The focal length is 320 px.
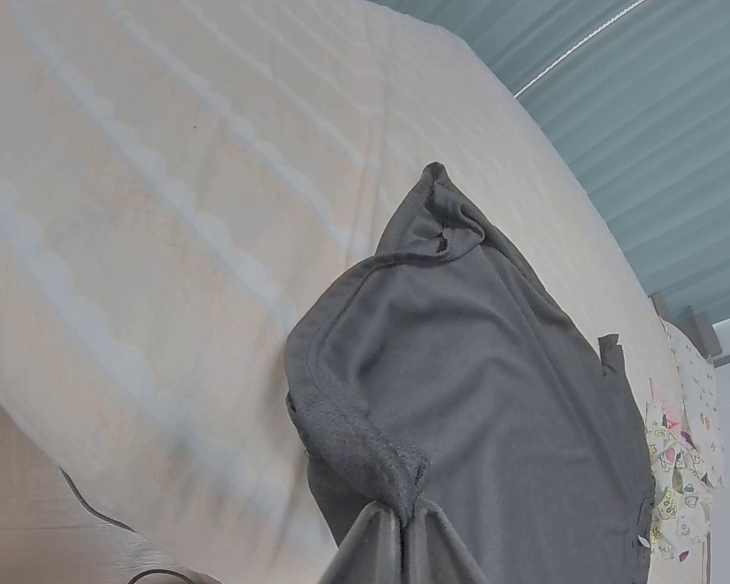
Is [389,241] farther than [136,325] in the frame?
Yes

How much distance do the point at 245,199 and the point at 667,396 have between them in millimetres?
1152

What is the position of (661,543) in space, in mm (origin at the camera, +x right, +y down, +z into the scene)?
(504, 415, 308)

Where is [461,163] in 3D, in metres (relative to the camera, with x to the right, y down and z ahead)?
(0.121, -0.170, 0.402)

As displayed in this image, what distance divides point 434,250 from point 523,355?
0.438 feet

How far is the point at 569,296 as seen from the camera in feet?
1.45

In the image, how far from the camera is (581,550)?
0.21m

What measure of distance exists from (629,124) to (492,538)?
1.72 meters

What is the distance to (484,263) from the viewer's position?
11.71 inches

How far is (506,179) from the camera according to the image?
486 millimetres

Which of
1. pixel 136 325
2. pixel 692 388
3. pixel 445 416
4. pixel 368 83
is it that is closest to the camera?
pixel 136 325

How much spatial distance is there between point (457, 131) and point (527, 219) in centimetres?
17.2

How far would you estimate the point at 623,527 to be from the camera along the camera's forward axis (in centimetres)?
26.6

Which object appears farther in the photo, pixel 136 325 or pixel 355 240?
pixel 355 240

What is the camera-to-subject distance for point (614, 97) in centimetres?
108.4

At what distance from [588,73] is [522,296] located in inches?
58.11

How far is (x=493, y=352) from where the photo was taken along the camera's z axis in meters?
0.26

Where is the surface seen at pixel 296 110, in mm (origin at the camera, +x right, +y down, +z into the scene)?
(-60, -156, 262)

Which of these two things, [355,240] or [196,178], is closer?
[196,178]

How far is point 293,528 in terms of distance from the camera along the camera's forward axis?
125 millimetres

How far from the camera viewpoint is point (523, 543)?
17.8cm

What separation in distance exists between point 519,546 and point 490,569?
3.9 centimetres

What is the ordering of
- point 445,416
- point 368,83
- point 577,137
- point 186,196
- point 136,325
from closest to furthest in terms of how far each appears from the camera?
point 136,325 → point 186,196 → point 445,416 → point 368,83 → point 577,137
